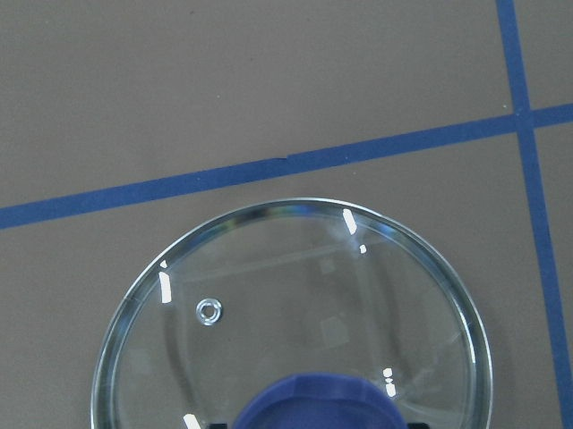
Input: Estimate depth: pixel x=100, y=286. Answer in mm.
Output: It's roughly 208 mm from the lens.
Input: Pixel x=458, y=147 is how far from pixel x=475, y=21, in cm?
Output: roughly 6.8 cm
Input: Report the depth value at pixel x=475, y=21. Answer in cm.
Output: About 22.2 cm from the camera.
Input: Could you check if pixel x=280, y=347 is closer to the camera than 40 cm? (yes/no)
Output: yes
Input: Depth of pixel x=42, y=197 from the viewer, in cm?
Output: 20.3 cm, roughly.
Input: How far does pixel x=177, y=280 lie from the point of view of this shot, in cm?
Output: Somewhere near 21.1 cm.
